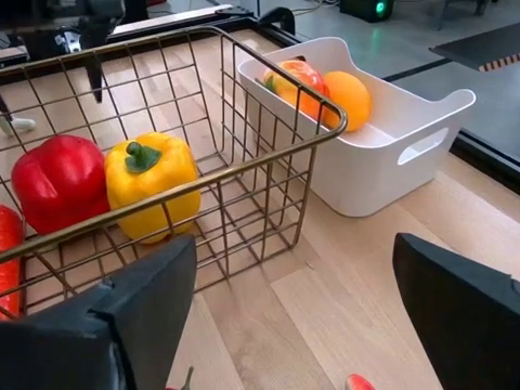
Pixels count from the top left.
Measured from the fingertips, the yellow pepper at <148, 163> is eighteen centimetres away.
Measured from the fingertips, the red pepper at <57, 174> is twenty-four centimetres away.
